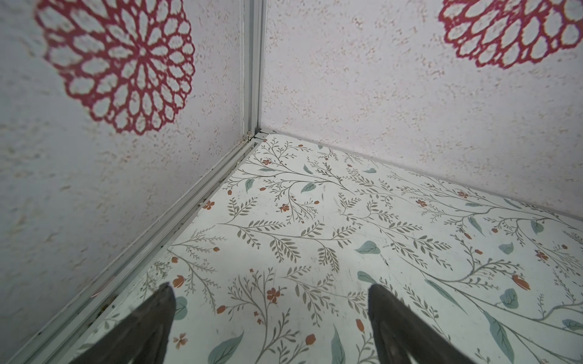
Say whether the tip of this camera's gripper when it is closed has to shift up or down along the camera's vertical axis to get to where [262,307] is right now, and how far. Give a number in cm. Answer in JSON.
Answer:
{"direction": "down", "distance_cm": 6.3}

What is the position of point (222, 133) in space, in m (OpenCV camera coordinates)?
(-0.107, -0.092, 0.422)

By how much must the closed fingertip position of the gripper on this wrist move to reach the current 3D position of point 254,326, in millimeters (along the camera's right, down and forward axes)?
(-17, 72, 89)

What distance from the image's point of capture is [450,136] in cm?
37.9

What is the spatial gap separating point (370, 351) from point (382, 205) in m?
0.187

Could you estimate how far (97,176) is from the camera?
218 mm

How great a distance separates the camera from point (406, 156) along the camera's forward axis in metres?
0.423

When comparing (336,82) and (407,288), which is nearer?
(407,288)

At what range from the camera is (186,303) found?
19.3 centimetres

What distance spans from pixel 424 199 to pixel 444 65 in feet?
0.677

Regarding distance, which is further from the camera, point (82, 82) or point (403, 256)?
point (403, 256)

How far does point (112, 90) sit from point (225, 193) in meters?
0.168

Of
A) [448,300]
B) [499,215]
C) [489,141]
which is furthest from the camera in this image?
[489,141]

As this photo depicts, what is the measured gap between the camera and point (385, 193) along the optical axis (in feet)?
1.095

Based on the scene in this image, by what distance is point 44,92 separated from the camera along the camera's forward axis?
162mm

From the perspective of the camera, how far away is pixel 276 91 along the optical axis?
0.452m

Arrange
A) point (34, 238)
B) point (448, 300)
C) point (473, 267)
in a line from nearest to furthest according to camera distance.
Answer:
1. point (34, 238)
2. point (448, 300)
3. point (473, 267)

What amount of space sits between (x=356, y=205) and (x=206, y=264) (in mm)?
221

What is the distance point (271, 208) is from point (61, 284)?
0.787 feet

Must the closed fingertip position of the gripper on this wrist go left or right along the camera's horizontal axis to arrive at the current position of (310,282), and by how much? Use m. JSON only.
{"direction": "right", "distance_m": 0.039}

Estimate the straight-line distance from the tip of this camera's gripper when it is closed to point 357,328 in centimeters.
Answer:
14.5

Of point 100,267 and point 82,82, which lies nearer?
point 82,82

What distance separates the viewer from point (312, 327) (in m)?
0.187

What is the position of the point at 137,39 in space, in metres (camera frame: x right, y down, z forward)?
(-0.145, -0.141, 0.217)

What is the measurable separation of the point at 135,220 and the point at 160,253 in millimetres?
83

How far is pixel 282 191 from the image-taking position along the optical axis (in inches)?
12.48

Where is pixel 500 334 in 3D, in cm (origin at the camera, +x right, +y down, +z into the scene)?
(21.7, 13.7, 19.5)
